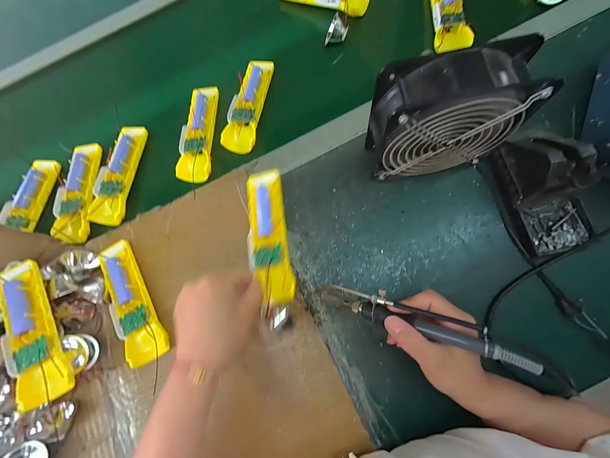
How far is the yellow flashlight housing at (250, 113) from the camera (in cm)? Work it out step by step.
Edge pixels: (258, 60), (234, 153)
Actual size: about 15.0 cm
Apparent size = sqrt((258 - 234)^2 + (153 - 60)^2) = 96 px
Focal length: about 260 px
Distance = focal length * actual size / apparent size = 260 * 15.0 / 96 = 40.6 cm
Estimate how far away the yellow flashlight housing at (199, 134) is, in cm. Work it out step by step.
Edge pixels: (202, 87), (192, 183)
Actual size: about 15.1 cm
Apparent size = sqrt((202 - 192)^2 + (183 - 87)^2) = 97 px
Distance = focal length * actual size / apparent size = 260 * 15.1 / 97 = 40.5 cm
